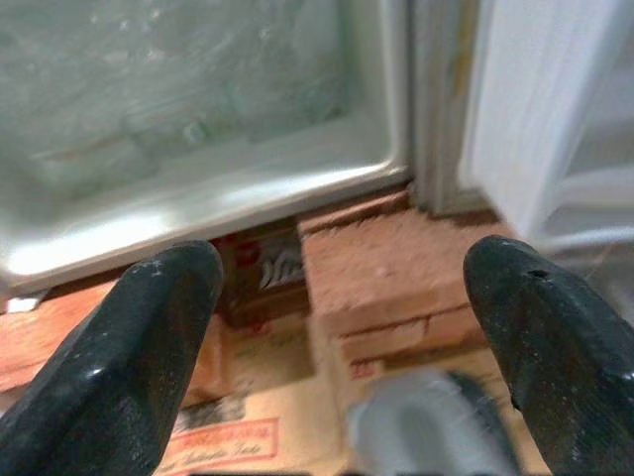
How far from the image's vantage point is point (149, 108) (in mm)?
395

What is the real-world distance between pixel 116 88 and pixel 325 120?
0.668ft

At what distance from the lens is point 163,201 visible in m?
0.420

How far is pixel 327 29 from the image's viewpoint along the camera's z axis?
0.365 m

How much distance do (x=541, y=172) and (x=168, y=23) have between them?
30.8 centimetres

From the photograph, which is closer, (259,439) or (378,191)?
(378,191)

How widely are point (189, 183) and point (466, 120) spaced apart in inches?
11.18

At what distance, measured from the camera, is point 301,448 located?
1.552 ft

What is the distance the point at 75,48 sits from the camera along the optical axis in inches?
13.25

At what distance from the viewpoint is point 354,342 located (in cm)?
40.5

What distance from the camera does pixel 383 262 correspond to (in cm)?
35.9

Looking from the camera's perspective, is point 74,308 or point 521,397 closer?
point 521,397

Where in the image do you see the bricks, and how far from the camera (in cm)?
(386,268), 35.5 cm

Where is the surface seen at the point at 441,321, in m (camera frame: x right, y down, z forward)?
(0.122, 0.082, 0.397)

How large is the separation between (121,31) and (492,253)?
14.25 inches

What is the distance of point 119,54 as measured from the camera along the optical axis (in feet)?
1.141

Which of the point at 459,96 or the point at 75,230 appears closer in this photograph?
the point at 459,96

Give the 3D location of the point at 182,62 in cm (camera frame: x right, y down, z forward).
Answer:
(-12.3, -16.0, 36.4)
